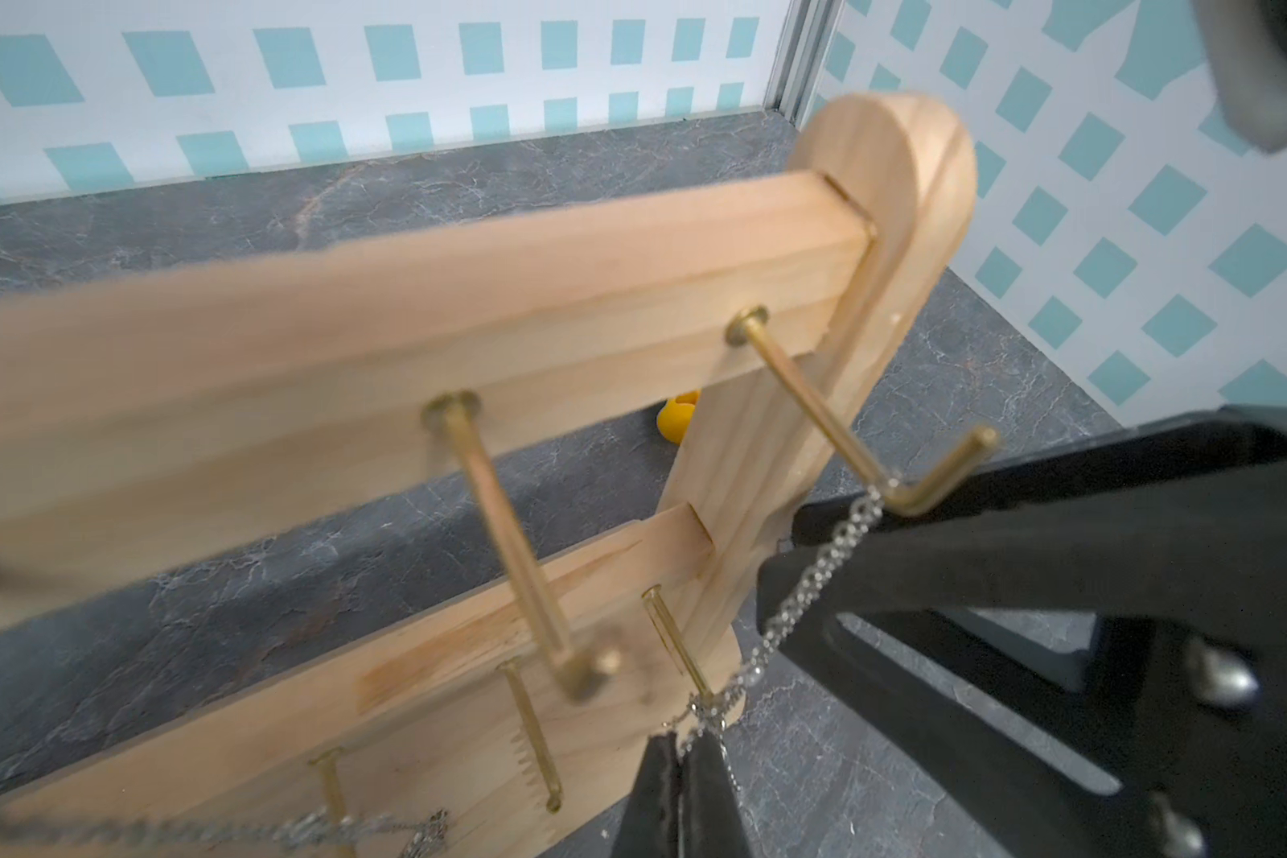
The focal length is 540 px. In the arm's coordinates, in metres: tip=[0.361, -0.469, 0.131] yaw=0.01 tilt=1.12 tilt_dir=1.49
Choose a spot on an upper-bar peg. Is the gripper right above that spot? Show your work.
Upper-bar peg: at (750, 327)
Where the gripper would land: (618, 836)
Gap right in the picture ≈ -0.002 m
Gap up in the picture ≈ 0.041 m
Picture right, in the arm's axes = (cos(yaw), sin(yaw)) = (cos(0.01), sin(0.01)) = (1.000, 0.010)
Picture up, in the arm's axes = (-sin(yaw), cos(yaw)) = (-0.010, 1.000)
Move = gap right × picture right + gap up × picture up = -0.002 × (1.000, 0.010) + 0.041 × (-0.010, 1.000) = (-0.002, 0.041) m
Goal = tip + move = (0.361, -0.469) + (-0.002, 0.041) = (0.359, -0.428) m
Length of the move = √((-0.002)² + 0.041²) = 0.041 m
Lined up (within 0.02 m)? 0.041 ≥ 0.02, so no
